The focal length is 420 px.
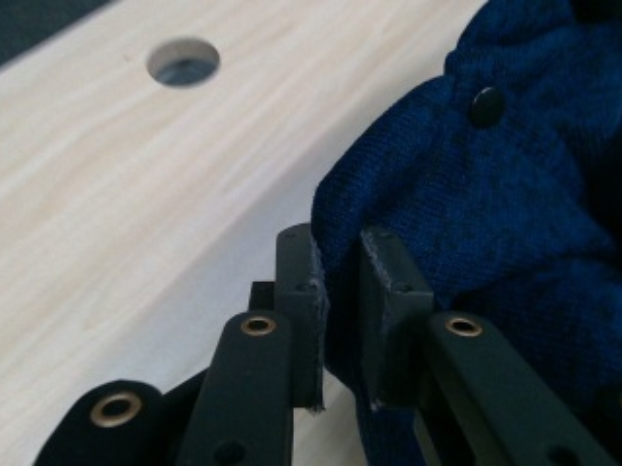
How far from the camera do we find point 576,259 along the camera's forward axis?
0.119 m

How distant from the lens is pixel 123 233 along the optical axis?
0.223m

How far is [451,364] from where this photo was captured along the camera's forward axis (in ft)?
0.203

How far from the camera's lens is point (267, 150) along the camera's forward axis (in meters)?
0.255

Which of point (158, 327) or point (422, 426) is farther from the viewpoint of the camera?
point (158, 327)

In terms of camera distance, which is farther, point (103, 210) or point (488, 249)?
point (103, 210)

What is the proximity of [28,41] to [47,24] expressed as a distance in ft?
0.317

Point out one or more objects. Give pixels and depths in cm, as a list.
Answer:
- knit (547, 195): 12.6 cm
- dark button (488, 105): 12.7 cm

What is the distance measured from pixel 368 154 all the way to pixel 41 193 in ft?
0.684

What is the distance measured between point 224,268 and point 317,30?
7.80 inches

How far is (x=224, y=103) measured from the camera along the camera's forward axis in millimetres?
271

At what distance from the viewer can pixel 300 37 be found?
11.99 inches

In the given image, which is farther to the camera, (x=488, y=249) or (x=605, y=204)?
(x=605, y=204)

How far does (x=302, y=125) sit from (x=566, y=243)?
0.180 m

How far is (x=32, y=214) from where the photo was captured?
0.224 metres

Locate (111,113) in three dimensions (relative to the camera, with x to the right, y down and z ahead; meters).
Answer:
(-0.127, -0.076, 0.261)

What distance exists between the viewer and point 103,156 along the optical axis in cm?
24.6

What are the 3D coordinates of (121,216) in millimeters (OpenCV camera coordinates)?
(-105, -9, 228)
